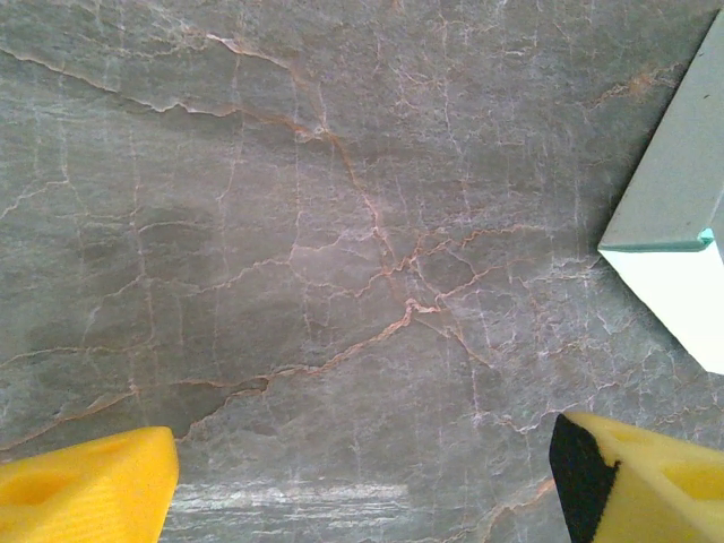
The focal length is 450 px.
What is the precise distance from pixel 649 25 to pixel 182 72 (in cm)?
20.4

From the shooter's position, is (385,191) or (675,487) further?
(385,191)

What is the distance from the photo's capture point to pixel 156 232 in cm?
12.2

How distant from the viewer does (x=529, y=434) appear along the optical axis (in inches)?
7.17

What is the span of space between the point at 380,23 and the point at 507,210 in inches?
3.20

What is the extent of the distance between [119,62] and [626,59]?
201 mm

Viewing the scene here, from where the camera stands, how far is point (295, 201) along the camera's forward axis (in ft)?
0.451

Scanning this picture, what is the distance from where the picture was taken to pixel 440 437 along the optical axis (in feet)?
0.537

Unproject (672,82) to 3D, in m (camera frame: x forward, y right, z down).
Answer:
(0.208, 0.149, -0.090)

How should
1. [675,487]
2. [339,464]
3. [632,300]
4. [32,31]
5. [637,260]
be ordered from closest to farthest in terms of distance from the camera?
[675,487] < [32,31] < [339,464] < [637,260] < [632,300]

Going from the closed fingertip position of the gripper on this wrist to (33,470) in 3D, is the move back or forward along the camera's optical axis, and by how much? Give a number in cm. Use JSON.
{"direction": "back", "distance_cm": 2.1}

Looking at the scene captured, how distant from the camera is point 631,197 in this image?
0.612 ft

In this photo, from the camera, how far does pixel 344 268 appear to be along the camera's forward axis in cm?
14.5

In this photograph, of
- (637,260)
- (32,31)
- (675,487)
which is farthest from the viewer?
(637,260)

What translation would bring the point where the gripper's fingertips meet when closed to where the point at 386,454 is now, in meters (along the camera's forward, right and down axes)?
(0.061, 0.009, 0.029)

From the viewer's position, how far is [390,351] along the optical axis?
153 millimetres

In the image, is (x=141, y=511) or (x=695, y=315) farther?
(x=695, y=315)

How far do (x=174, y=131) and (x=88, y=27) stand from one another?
1.24 inches

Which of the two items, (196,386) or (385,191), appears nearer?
(196,386)

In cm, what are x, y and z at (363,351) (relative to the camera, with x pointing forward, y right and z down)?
(14.9, 0.2, 2.6)

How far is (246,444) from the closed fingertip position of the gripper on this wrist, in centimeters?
5.7

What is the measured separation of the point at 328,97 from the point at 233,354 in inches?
3.32

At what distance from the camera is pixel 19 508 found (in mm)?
66

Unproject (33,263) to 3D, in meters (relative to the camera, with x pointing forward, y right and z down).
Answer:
(0.111, -0.081, -0.002)

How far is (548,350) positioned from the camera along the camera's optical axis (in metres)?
0.184

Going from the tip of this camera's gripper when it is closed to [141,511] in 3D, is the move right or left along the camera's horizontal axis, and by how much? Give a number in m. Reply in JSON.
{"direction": "left", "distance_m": 0.041}

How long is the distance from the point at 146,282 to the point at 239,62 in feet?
0.223
